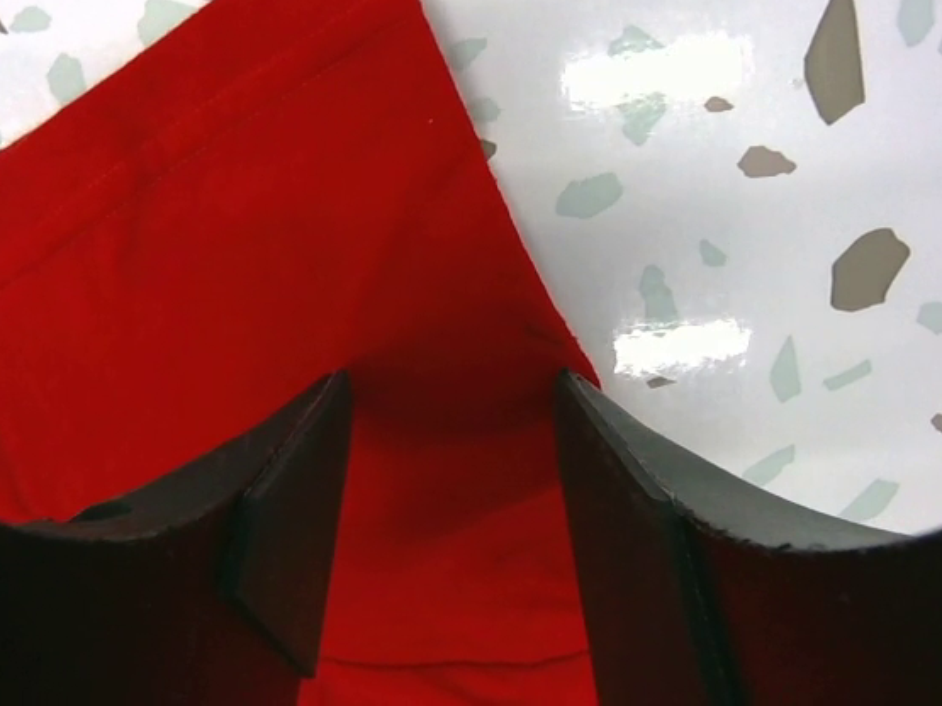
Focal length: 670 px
Along where the gripper points, the separation between its tips and the red cloth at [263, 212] is 23 mm.
In the photo, the red cloth is found to the left of the gripper.
